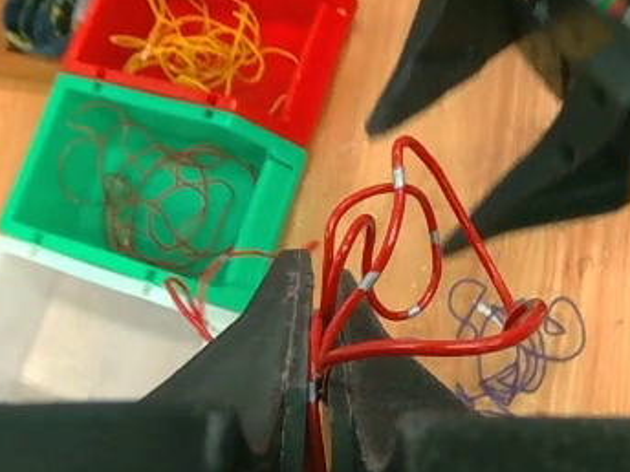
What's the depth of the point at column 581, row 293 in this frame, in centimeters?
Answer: It's roughly 52.0 cm from the lens.
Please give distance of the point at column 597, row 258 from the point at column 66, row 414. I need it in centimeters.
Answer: 52.5 cm
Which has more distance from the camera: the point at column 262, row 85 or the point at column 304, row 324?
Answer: The point at column 262, row 85 is further.
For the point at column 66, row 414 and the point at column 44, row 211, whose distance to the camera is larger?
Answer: My answer is the point at column 44, row 211.
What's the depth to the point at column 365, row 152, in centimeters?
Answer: Its depth is about 57.4 cm.
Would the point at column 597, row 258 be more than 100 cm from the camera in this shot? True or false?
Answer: false
